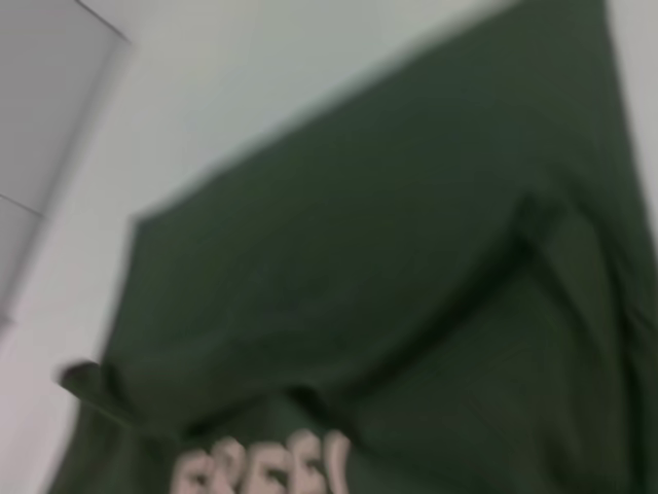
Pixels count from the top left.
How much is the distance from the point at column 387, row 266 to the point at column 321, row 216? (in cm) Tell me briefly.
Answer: 10.2 centimetres
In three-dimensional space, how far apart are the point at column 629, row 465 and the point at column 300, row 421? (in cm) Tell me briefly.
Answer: roughly 20.0 centimetres
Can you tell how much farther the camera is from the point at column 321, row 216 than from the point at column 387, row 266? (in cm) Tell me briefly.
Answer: About 8.3 centimetres further away.
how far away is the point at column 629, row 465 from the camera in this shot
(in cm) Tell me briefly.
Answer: 25.7 centimetres or so.
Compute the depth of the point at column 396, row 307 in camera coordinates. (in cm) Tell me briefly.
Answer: Approximately 38.8 centimetres.
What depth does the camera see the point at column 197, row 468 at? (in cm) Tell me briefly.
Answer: Roughly 44.5 centimetres.
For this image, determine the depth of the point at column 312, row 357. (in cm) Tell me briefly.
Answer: 41.9 centimetres.
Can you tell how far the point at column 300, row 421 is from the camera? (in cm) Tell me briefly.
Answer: Estimated at 39.6 centimetres.
